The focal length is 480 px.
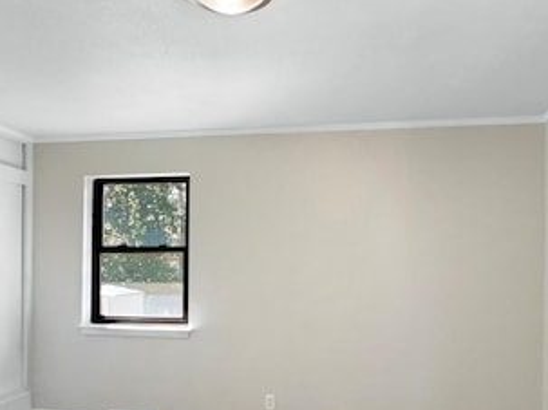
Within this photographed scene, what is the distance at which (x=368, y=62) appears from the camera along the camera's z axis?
101 inches

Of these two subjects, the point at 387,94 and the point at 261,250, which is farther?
the point at 261,250

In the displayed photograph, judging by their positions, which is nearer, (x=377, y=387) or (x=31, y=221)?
(x=377, y=387)

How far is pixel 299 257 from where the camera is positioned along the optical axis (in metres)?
3.71

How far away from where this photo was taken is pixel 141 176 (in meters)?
4.09

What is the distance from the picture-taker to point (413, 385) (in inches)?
135

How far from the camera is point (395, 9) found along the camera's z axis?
2.03 meters

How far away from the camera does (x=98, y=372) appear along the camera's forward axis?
12.8 ft

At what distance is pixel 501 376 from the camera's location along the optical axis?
10.8 ft

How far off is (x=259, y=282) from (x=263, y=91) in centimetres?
150

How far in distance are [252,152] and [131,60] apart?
145 cm

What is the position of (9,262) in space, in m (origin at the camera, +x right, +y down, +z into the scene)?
(-2.12, 0.49, 3.90)

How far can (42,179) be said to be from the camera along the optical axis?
13.7 feet

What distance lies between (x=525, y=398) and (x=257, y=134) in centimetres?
281

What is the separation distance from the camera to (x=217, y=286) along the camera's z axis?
12.5ft

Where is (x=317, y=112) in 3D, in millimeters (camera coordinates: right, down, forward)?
(313, -626, 3459)

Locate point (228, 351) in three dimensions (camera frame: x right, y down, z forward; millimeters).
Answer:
(-355, 1182, 3722)

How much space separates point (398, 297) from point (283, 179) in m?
1.27

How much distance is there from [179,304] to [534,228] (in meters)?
2.82

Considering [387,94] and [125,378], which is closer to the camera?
[387,94]

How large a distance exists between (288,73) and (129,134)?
1850 millimetres
